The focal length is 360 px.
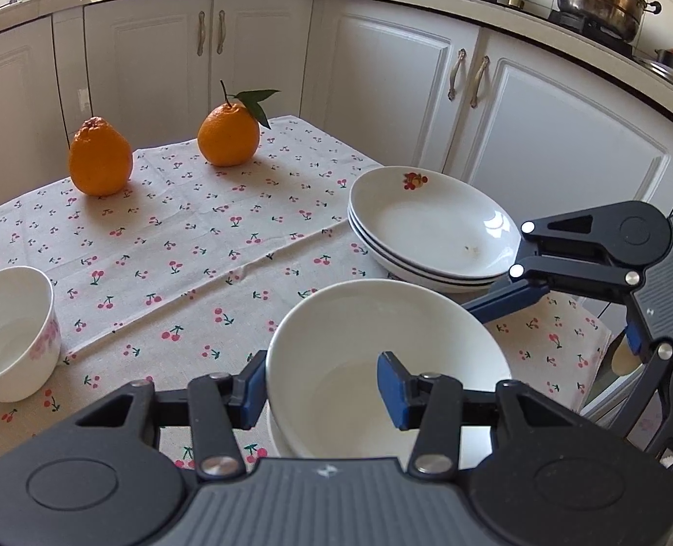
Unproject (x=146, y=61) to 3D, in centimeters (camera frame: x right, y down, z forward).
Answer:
(-53.0, -59.7, 79.2)

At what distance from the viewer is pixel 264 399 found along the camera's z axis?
128mm

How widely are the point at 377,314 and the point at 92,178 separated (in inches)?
13.67

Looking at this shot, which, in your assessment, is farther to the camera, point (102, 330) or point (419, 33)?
point (419, 33)

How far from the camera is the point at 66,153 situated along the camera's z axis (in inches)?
30.57

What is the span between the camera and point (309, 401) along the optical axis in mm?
165

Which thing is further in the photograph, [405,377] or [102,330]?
[102,330]

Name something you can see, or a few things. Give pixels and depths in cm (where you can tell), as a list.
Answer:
- cherry-print tablecloth (185, 248): 32.2 cm
- large white bowl (380, 326): 19.0 cm
- small flowered bowl (0, 336)

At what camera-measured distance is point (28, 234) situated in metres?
0.294

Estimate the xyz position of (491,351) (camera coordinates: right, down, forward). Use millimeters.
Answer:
(77, 38, 165)

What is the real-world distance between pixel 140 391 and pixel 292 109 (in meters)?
1.357

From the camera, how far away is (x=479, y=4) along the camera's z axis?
60.8 centimetres

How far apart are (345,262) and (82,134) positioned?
1.050ft

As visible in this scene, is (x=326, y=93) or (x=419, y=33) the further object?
(x=326, y=93)

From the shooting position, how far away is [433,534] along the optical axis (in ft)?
0.127

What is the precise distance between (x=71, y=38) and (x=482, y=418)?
1.079 m

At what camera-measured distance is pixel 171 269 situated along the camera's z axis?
0.300 m

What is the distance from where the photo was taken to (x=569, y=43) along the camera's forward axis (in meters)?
0.511
